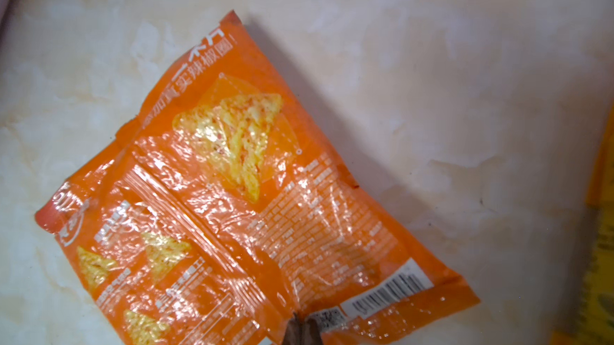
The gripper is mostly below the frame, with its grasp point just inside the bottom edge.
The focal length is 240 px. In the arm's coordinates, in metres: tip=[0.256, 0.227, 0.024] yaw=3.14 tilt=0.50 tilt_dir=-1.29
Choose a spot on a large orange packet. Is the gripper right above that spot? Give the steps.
Large orange packet: at (218, 228)
Going straight down, the gripper lands at: (303, 312)
Error right in the picture ≈ -0.033 m
Error up in the picture ≈ 0.038 m
Picture right, in the arm's axes = (cos(yaw), sin(yaw)) = (cos(3.14), sin(3.14)) = (-1.000, 0.002)
Picture up, in the arm's axes = (-sin(yaw), cos(yaw)) = (-0.002, -1.000)
Move = error right × picture right + error up × picture up = -0.033 × (-1.000, 0.002) + 0.038 × (-0.002, -1.000) = (0.033, -0.038) m
Target = tip + move = (0.256, 0.227) + (0.033, -0.038) = (0.289, 0.189) m
Length of the move = √(0.033² + (-0.038)²) = 0.050 m
Lined up (within 0.02 m)? 0.050 ≥ 0.02, so no
